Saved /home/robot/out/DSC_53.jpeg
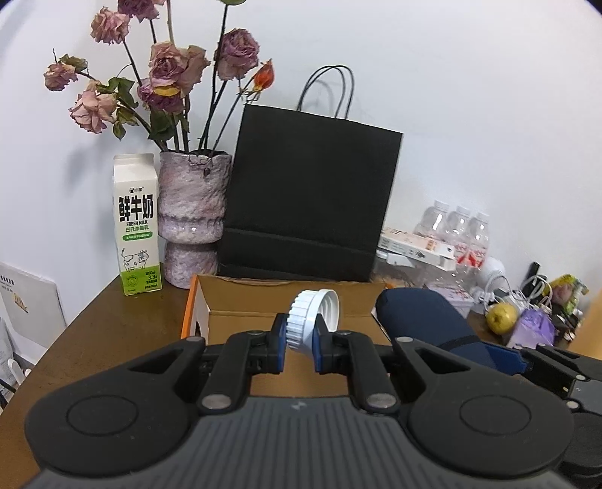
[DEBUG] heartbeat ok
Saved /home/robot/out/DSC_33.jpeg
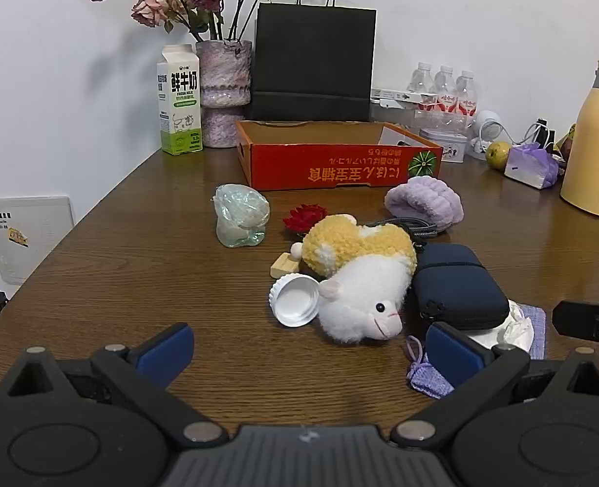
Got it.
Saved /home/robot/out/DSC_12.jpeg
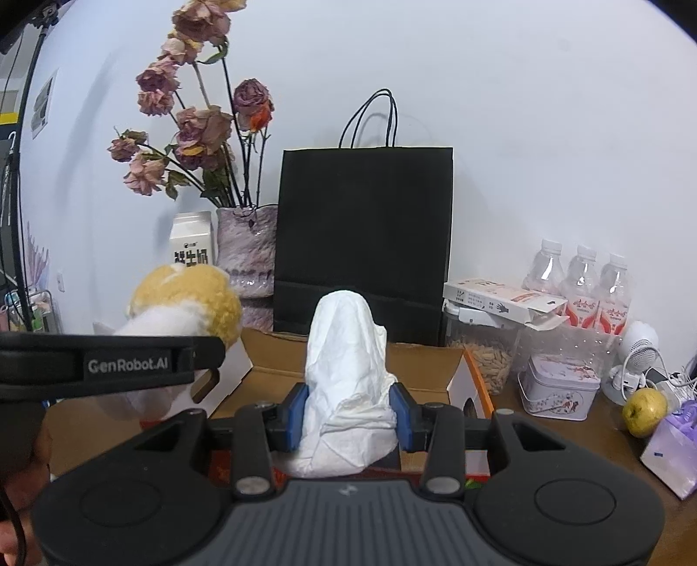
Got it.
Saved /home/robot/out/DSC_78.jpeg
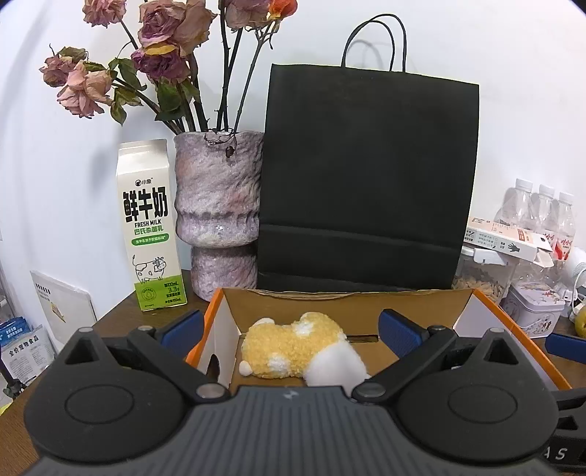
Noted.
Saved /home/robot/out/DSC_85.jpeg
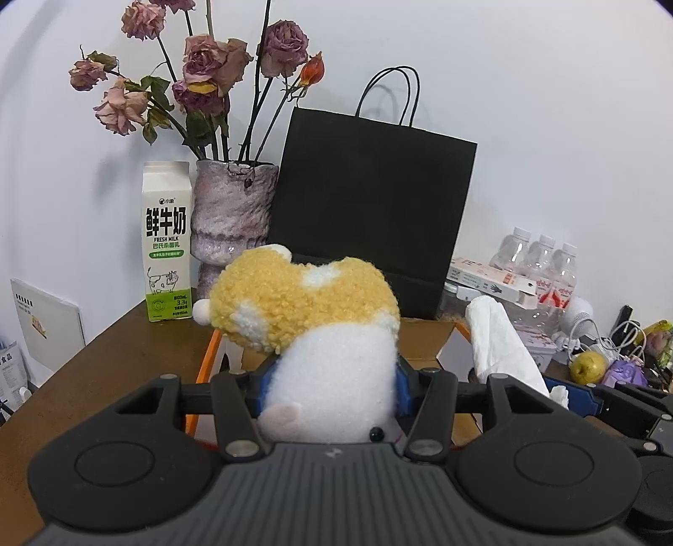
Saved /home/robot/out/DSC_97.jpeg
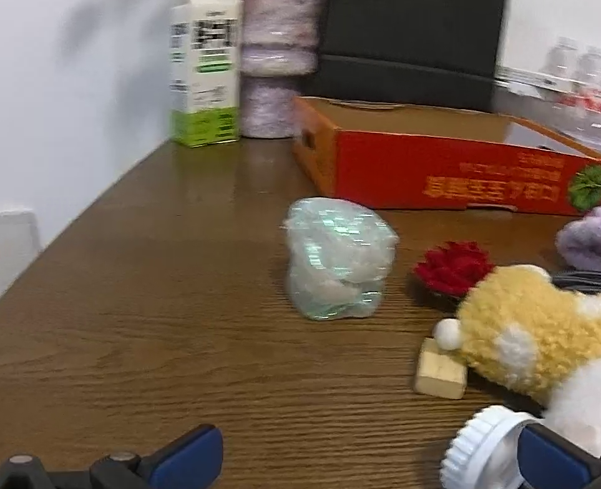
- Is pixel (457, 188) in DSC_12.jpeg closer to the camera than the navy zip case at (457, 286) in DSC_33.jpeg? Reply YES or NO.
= NO
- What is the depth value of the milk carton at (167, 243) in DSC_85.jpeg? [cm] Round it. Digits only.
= 39
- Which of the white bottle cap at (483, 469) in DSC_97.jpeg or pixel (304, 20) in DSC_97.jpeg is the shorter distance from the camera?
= white bottle cap at (483, 469) in DSC_97.jpeg
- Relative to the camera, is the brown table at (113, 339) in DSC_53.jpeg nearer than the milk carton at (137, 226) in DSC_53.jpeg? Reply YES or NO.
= YES
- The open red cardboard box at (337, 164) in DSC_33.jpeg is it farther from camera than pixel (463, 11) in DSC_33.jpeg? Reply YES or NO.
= NO
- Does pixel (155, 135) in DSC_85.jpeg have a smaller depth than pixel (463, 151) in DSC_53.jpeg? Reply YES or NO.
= YES
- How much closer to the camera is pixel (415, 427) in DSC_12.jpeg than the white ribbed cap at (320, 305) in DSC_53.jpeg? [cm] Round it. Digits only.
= 4
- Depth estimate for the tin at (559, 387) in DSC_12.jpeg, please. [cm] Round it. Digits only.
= 35
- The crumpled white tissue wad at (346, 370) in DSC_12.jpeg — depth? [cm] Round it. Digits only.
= 13
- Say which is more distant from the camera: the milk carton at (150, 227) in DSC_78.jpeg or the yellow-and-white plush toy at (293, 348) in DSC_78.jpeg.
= milk carton
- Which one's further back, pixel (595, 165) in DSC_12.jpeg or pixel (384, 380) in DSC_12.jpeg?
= pixel (595, 165) in DSC_12.jpeg
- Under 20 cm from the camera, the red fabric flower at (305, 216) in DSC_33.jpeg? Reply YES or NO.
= NO
